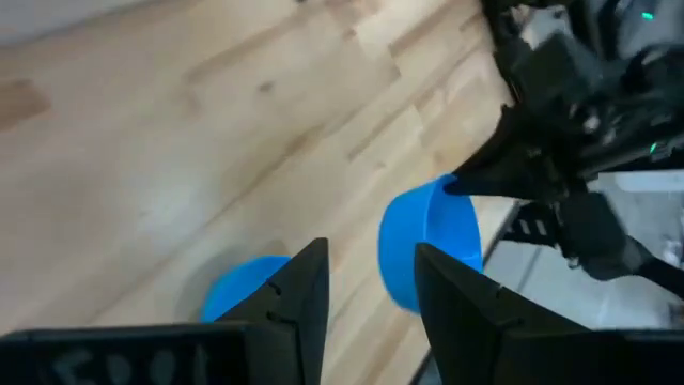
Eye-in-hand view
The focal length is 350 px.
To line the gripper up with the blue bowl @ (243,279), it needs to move 111 mm left.
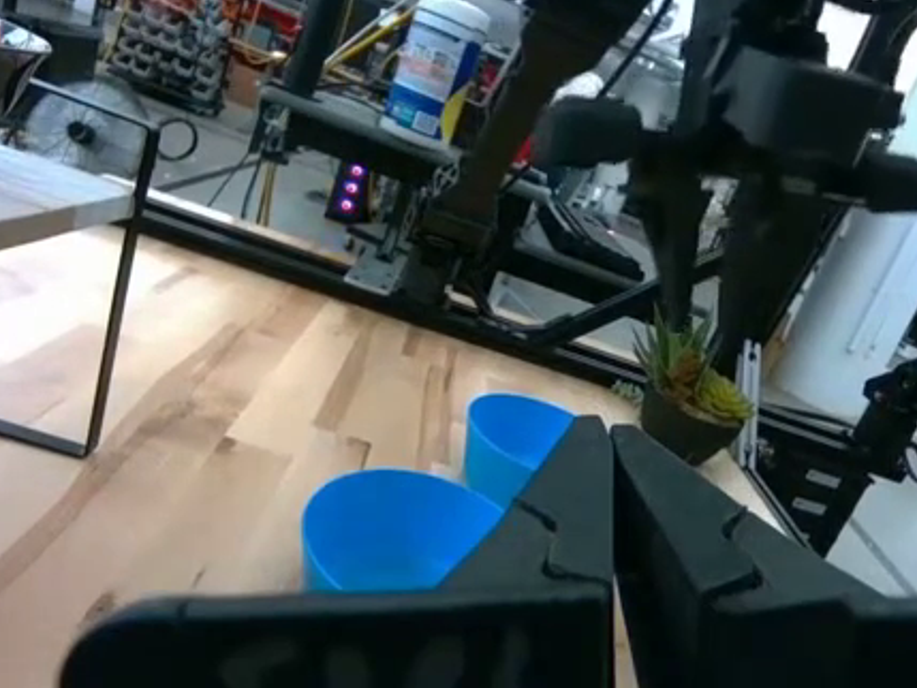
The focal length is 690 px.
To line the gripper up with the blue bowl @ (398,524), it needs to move 97 mm left.
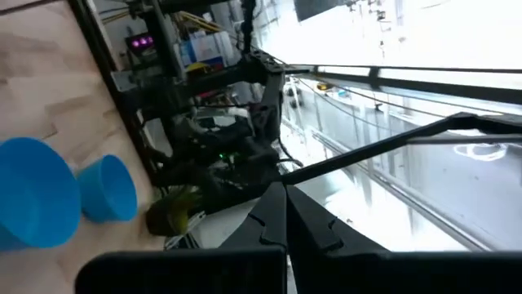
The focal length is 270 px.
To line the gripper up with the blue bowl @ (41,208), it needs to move 292 mm left.
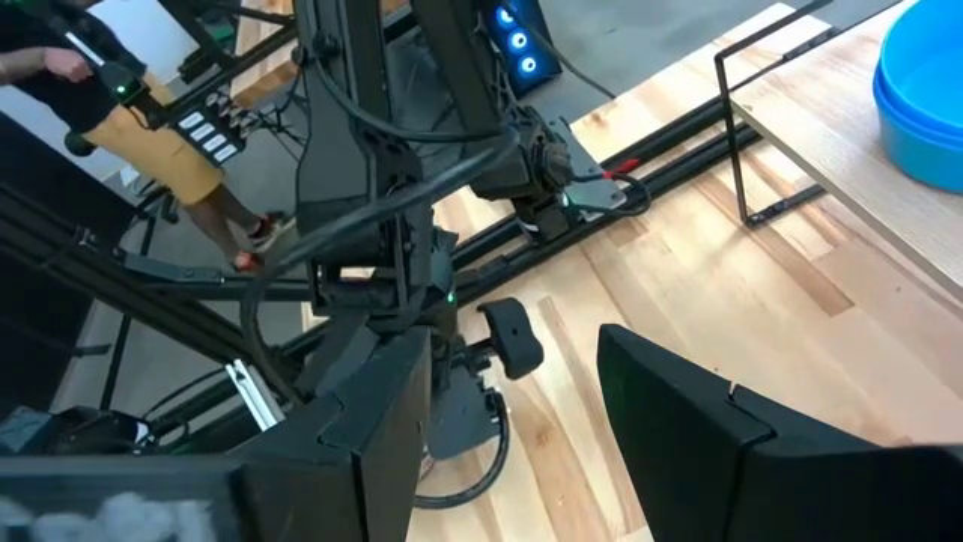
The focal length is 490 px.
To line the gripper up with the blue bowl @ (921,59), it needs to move 249 mm right.
